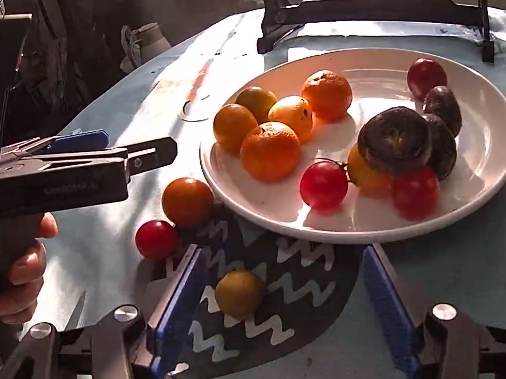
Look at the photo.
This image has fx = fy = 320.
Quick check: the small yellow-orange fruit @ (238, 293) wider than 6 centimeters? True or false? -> false
